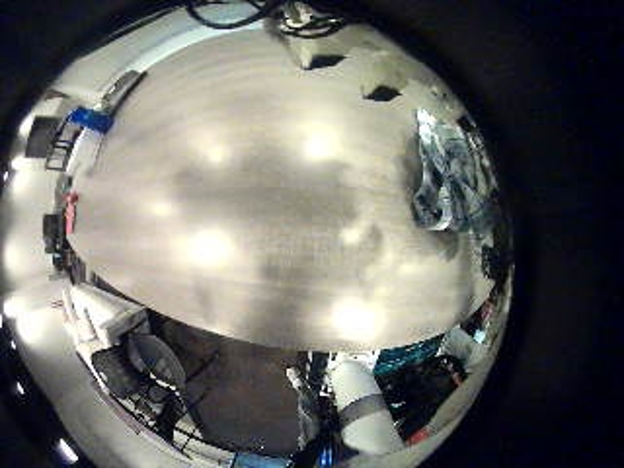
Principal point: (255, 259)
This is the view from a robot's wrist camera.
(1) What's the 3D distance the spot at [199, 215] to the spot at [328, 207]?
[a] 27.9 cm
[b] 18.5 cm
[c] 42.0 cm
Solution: [b] 18.5 cm
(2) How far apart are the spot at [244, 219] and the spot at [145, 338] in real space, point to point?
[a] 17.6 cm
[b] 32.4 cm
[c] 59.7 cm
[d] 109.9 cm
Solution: [d] 109.9 cm
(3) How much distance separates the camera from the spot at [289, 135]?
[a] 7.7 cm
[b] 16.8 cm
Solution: [b] 16.8 cm
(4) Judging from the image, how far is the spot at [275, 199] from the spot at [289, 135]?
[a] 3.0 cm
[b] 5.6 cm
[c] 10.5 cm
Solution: [c] 10.5 cm
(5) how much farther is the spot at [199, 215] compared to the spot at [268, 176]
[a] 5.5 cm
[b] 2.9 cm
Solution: [b] 2.9 cm
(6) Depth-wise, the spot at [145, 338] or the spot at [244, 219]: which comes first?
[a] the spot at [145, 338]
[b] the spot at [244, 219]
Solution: [b] the spot at [244, 219]
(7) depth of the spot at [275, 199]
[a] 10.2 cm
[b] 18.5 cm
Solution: [b] 18.5 cm
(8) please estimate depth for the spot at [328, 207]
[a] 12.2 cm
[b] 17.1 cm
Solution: [b] 17.1 cm
